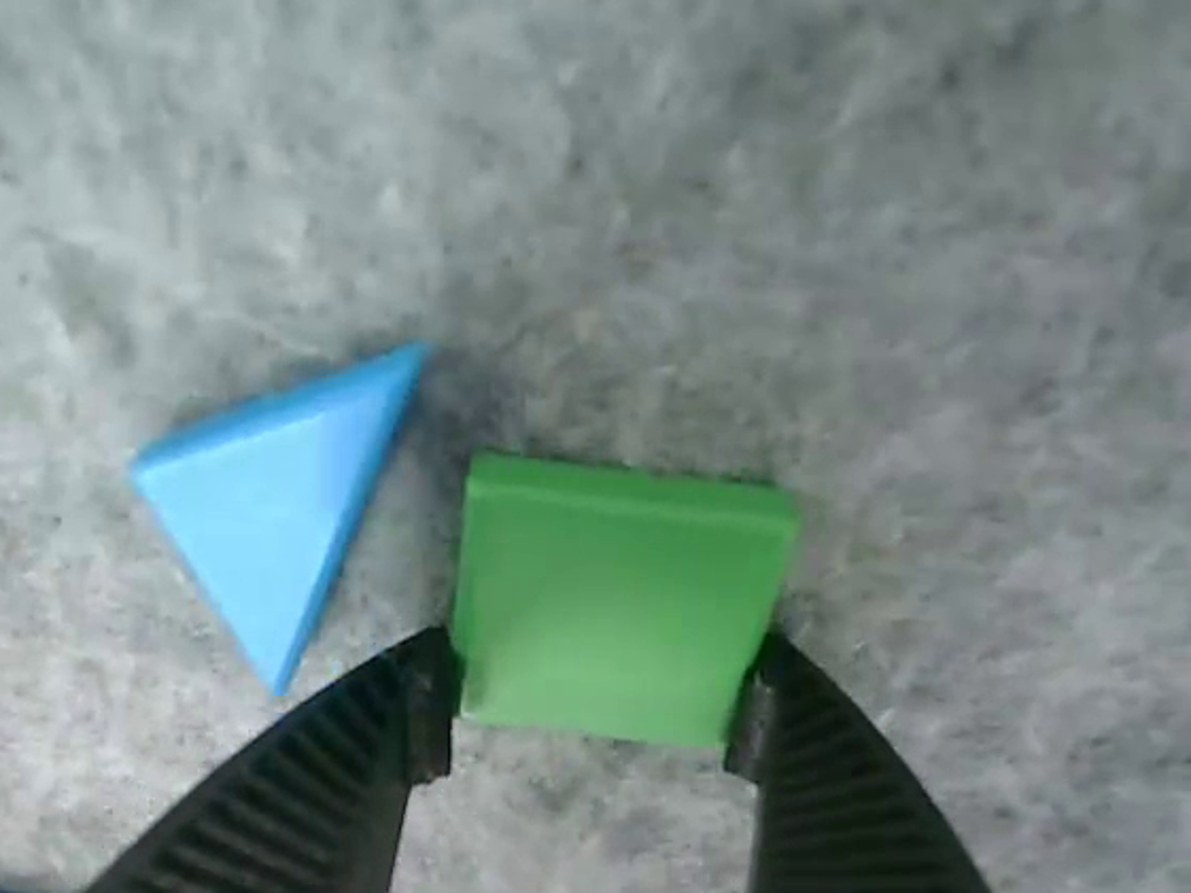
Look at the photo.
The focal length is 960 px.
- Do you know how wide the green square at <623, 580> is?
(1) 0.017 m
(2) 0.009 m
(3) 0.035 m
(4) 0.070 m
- 3
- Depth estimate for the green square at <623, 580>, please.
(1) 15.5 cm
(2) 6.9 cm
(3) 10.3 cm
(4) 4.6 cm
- 3
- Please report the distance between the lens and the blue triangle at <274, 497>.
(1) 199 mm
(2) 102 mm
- 2
